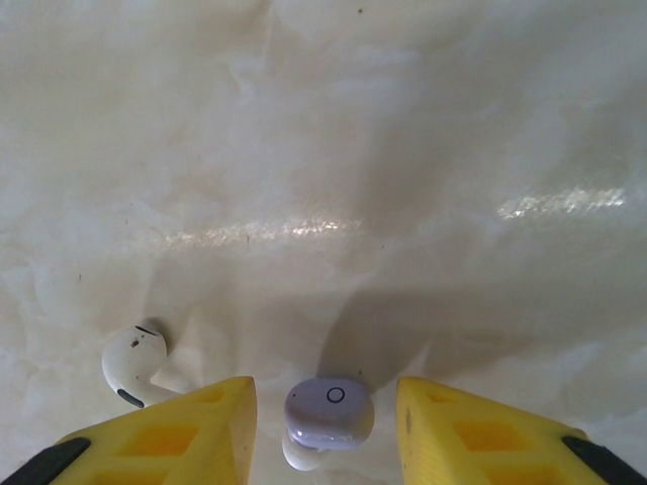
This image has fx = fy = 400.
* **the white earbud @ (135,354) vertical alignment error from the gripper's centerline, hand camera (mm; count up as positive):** 3
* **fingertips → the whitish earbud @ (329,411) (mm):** 4
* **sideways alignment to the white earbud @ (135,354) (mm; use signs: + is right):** -49
